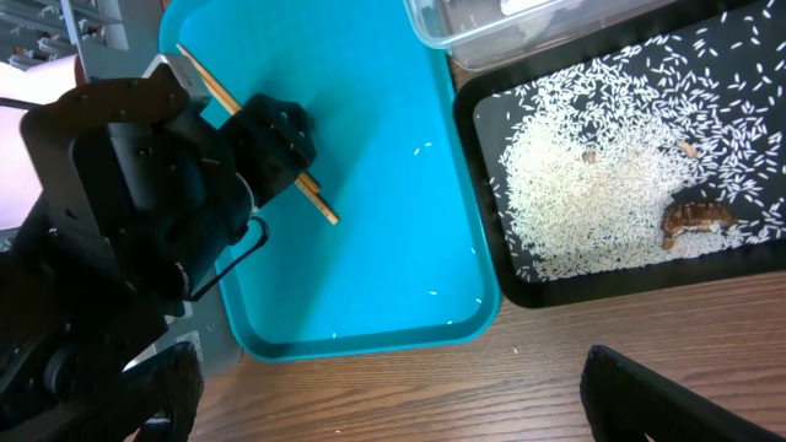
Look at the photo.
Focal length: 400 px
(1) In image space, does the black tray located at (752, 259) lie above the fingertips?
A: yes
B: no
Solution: A
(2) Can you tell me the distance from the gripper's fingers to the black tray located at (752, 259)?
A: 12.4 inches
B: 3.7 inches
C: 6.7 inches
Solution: A
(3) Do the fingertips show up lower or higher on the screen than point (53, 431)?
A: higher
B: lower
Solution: A
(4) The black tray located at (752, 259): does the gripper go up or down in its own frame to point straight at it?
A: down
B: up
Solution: A
